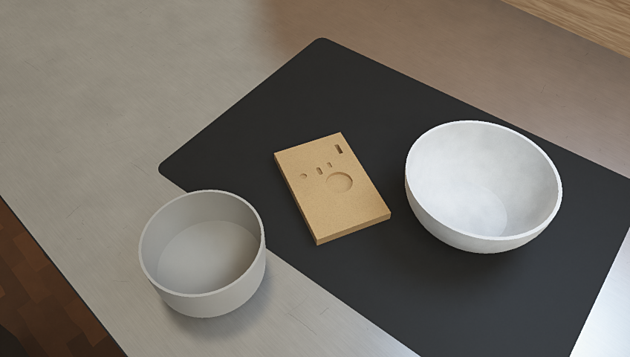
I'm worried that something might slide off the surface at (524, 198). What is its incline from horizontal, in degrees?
52
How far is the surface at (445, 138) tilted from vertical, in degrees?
11
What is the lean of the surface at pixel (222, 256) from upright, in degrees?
90
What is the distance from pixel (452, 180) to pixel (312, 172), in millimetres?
179
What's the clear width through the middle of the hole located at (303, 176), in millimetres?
9
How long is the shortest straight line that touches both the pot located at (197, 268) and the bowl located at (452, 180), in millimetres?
164
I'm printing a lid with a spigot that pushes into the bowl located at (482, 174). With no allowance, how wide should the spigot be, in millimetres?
162
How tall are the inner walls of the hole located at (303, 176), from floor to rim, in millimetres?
3
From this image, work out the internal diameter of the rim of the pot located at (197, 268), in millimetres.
125
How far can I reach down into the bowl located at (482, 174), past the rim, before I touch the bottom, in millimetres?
71
